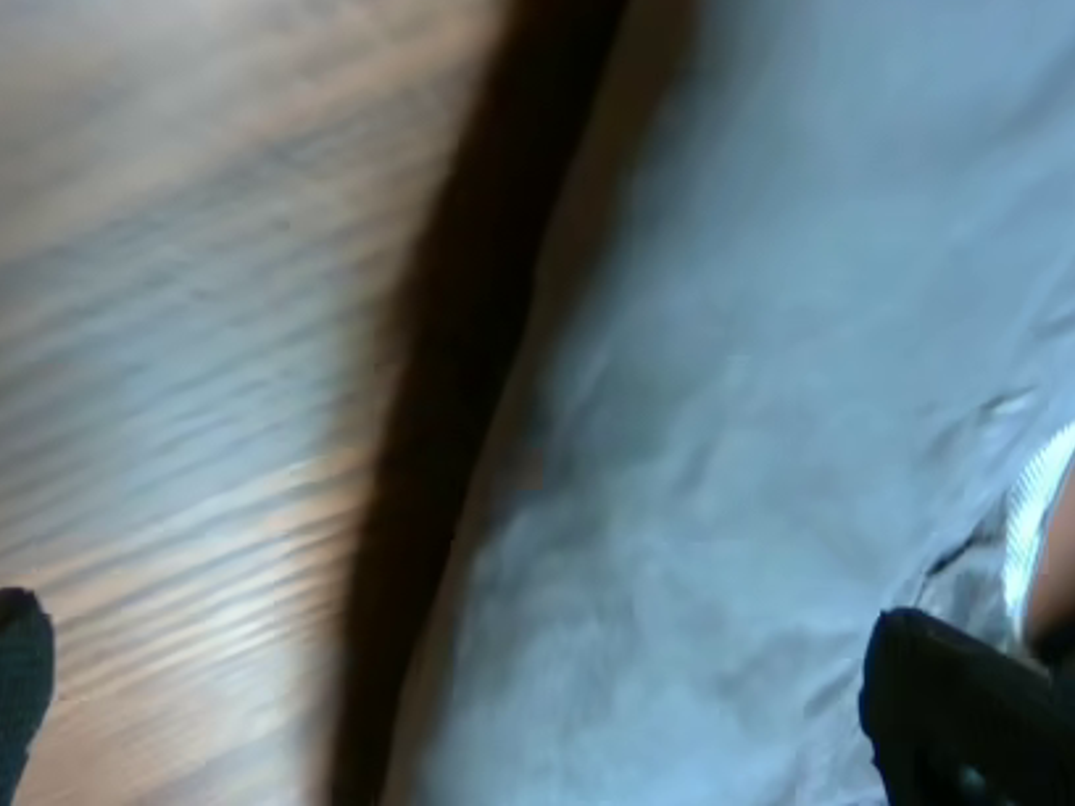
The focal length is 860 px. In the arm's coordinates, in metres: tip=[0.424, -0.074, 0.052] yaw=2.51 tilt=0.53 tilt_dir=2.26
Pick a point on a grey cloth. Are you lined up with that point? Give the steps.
Grey cloth: pixel (918, 59)
Going straight down, the gripper lands at: (271, 358)
Error right in the image ~ 0.101 m
Error up in the image ~ 0.043 m
Image right, in the arm's axes = (cos(yaw), sin(yaw)) = (cos(2.51), sin(2.51)) = (-0.807, 0.590)
Image up, in the arm's axes = (-sin(yaw), cos(yaw)) = (-0.590, -0.807)
Move = error right * image right + error up * image up = 0.101 * (-0.807, 0.590) + 0.043 * (-0.590, -0.807) = (-0.107, 0.025) m
Target = tip + move = (0.424, -0.074) + (-0.107, 0.025) = (0.317, -0.049) m
Distance to move = sqrt((-0.107)**2 + 0.025**2) = 0.110 m
Lined up (within 0.02 m)? 0.110 >= 0.02, so no
